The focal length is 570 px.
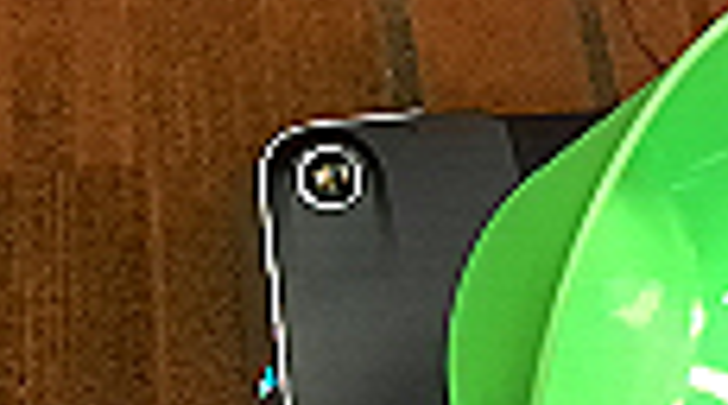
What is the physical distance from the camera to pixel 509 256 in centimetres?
14.7

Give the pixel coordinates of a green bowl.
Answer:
[699, 262]

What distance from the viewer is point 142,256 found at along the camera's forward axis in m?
0.708

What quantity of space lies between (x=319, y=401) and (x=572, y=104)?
65.6 centimetres

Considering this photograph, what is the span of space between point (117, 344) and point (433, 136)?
449 mm

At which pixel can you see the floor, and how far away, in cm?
(66, 148), 71.8 cm

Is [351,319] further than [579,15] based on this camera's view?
No

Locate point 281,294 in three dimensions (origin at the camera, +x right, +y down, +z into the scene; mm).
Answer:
(-63, 72, 450)

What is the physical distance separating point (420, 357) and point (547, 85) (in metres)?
0.580

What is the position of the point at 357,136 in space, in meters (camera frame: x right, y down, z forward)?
(-0.005, -0.058, 0.504)

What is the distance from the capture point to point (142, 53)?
0.762 metres

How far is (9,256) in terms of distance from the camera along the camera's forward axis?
2.240 ft

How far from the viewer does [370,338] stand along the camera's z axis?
0.452 meters

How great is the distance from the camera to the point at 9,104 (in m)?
0.718

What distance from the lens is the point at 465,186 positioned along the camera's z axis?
506 mm

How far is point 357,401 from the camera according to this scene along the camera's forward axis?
435 mm

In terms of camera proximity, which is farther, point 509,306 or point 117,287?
point 117,287

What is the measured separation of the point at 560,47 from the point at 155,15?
1.970ft

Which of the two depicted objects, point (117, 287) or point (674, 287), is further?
point (117, 287)
